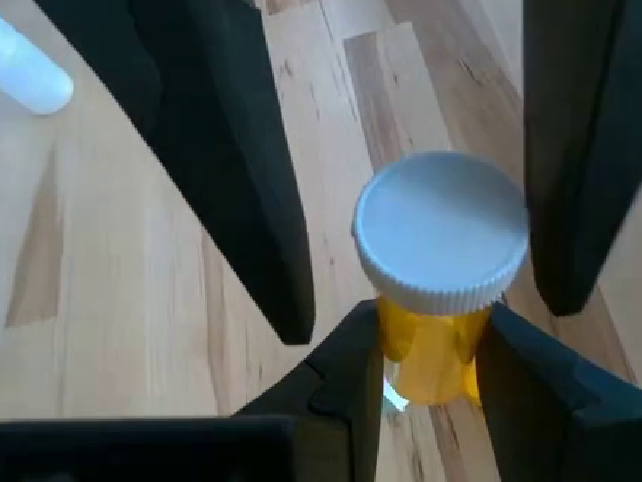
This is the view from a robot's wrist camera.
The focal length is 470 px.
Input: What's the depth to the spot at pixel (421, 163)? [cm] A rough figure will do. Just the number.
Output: 7
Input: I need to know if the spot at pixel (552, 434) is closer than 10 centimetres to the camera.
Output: yes
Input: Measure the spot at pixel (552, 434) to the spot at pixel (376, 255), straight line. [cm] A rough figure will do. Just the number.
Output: 3
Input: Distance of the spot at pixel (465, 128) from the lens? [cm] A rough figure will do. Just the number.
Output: 24
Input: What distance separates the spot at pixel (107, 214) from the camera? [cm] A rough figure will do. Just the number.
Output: 29
